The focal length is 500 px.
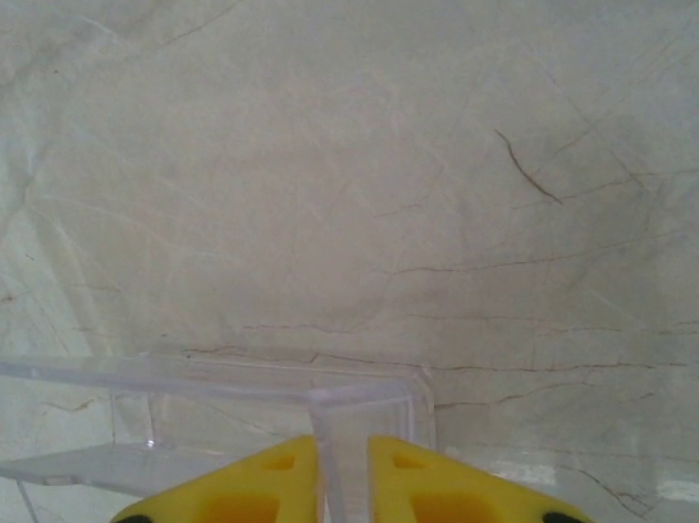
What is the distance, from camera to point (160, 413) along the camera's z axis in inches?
6.99

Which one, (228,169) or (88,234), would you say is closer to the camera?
(228,169)

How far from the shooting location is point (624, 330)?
11.7 centimetres

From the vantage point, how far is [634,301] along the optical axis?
115mm

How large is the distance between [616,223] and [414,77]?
59 millimetres

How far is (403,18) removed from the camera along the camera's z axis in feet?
0.409

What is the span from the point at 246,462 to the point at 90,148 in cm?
13.7

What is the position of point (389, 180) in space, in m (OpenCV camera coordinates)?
(0.010, -0.021, 0.132)

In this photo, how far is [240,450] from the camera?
0.545ft

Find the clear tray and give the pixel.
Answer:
(126, 399)

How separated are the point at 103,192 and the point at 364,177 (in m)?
0.096

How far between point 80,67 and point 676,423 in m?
0.201

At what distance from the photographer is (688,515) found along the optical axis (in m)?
0.118

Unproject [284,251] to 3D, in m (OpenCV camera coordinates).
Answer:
(-0.019, -0.003, 0.147)

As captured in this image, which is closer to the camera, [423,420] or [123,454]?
[423,420]

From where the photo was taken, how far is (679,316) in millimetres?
113

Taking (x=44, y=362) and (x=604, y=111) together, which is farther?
(x=44, y=362)

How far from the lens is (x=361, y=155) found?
134 millimetres
